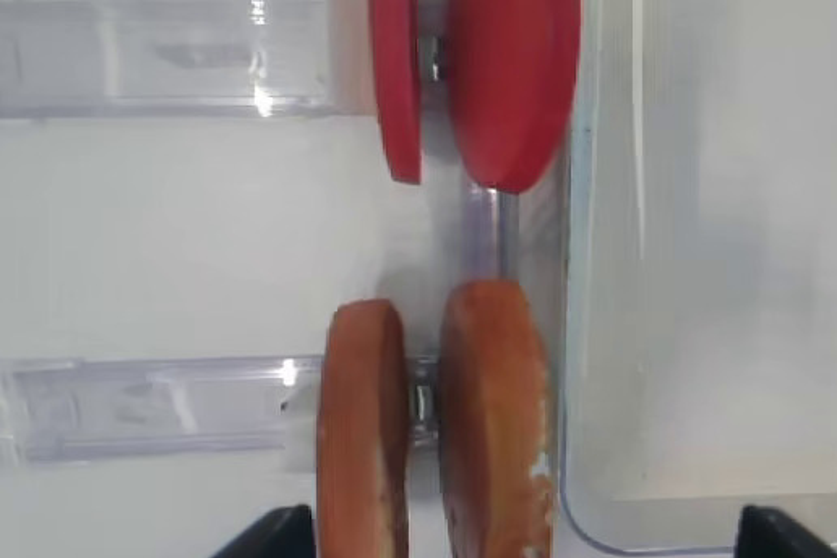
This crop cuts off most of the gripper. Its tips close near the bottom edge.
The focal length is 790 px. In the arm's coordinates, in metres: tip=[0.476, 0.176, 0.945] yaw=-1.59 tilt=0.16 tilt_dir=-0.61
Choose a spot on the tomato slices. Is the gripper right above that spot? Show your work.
Tomato slices: pixel (480, 81)
Spot straight below the gripper: (494, 395)
Error right in the picture ≈ 0.000 m
Error up in the picture ≈ 0.076 m
Picture right, in the arm's axes = (cos(yaw), sin(yaw)) = (cos(-1.59), sin(-1.59)) = (-0.019, -1.000)
Picture up, in the arm's axes = (-sin(yaw), cos(yaw)) = (1.000, -0.019)
Move = error right * picture right + error up * picture up = 0.000 * (-0.019, -1.000) + 0.076 * (1.000, -0.019) = (0.076, -0.001) m
Goal = tip + move = (0.476, 0.176) + (0.076, -0.001) = (0.552, 0.175) m
Length of the move = sqrt(0.076^2 + (-0.001)^2) = 0.076 m
Lined up (within 0.02 m)? 0.076 >= 0.02, so no
